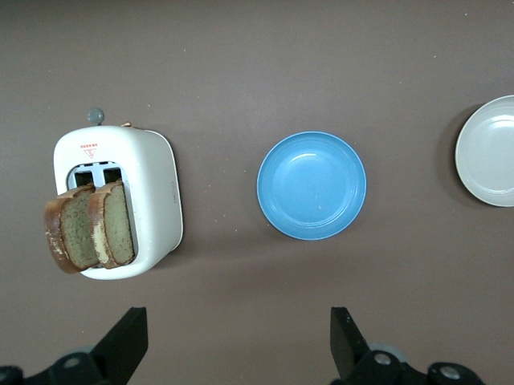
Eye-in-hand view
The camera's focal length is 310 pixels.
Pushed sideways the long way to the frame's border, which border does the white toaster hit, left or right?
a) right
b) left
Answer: a
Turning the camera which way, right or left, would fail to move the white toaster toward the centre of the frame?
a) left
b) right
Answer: b
